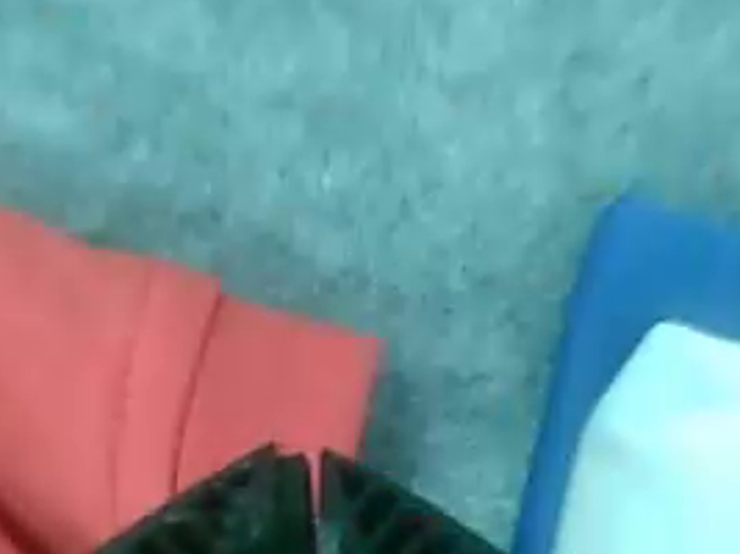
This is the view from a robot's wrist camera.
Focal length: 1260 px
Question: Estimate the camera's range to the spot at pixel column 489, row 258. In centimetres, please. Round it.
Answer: 15 cm.

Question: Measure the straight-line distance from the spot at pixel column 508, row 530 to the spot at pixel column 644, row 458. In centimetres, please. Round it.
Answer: 3 cm.

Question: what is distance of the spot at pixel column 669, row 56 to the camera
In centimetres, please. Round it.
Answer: 15 cm.

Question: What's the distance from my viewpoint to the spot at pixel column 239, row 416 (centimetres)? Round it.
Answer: 14 cm.

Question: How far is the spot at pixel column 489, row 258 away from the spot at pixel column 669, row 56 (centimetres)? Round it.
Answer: 3 cm.

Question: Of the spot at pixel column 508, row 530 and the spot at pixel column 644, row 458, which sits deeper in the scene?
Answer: The spot at pixel column 508, row 530.

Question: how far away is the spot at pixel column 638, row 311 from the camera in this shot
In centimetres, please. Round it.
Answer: 15 cm.

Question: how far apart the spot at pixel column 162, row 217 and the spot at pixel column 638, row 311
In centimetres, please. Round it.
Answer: 6 cm.

